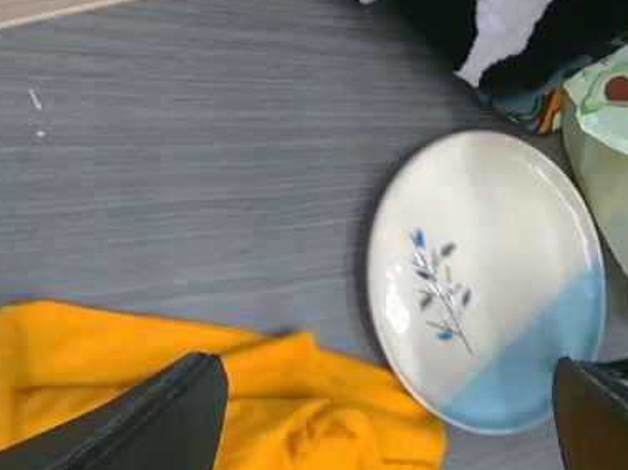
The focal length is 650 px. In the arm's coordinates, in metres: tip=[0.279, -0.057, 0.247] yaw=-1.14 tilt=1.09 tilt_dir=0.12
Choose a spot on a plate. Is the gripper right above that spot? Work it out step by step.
Plate: at (481, 272)
Spot straight below the gripper: (173, 365)
Error right in the image ≈ 0.203 m
Error up in the image ≈ 0.064 m
Image right, in the arm's axes = (cos(yaw), sin(yaw)) = (cos(-1.14), sin(-1.14)) = (0.418, -0.909)
Image up, in the arm's axes = (-sin(yaw), cos(yaw)) = (0.909, 0.418)
Move = error right · image right + error up · image up = 0.203 · (0.418, -0.909) + 0.064 · (0.909, 0.418) = (0.143, -0.158) m
Target = tip + move = (0.279, -0.057) + (0.143, -0.158) = (0.422, -0.215) m
Distance to move = √(0.143² + (-0.158)²) = 0.213 m
Lined up (within 0.02 m)? 0.213 ≥ 0.02, so no
